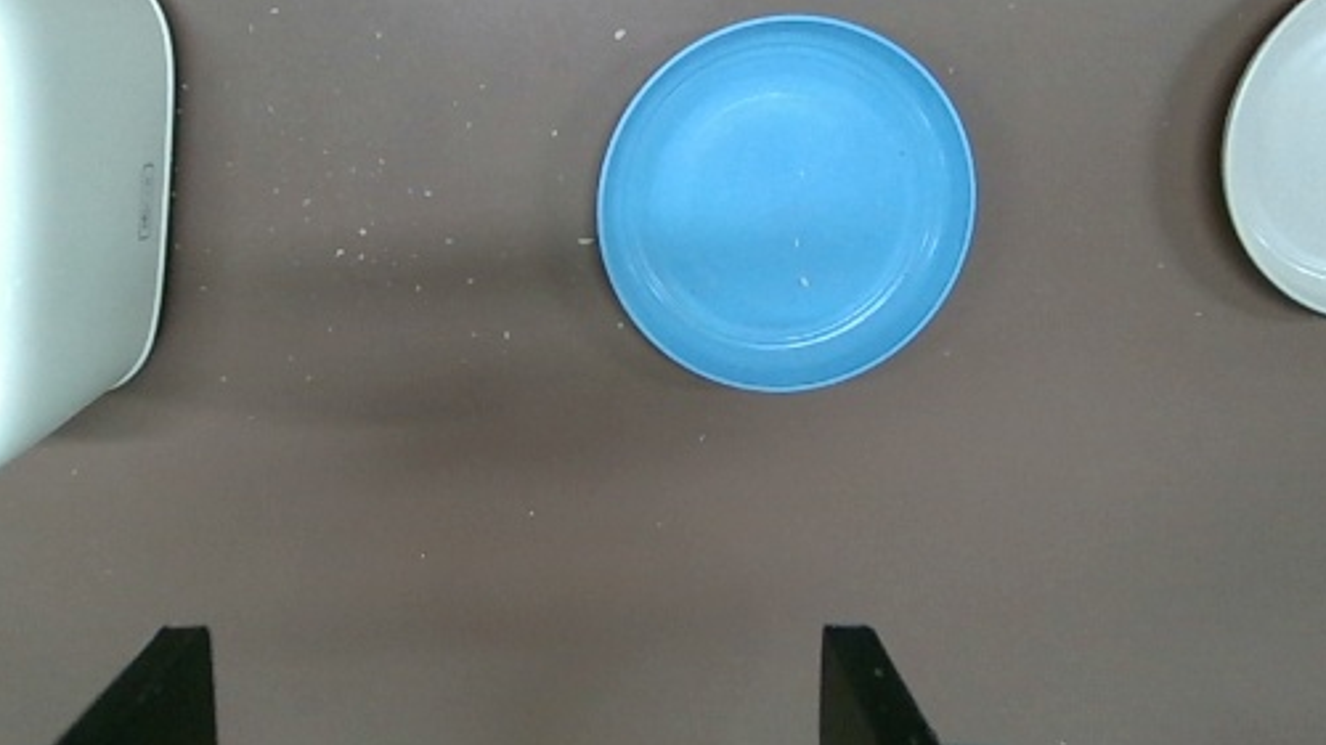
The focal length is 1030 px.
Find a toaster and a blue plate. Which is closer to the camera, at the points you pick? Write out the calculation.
Toaster: pixel (3, 41), depth ≈ 37.9 cm
Blue plate: pixel (786, 194), depth ≈ 55.5 cm
Comparison: 37.9 < 55.5
Closer: toaster
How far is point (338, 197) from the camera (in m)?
0.551
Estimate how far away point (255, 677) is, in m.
0.611
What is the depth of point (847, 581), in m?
0.612
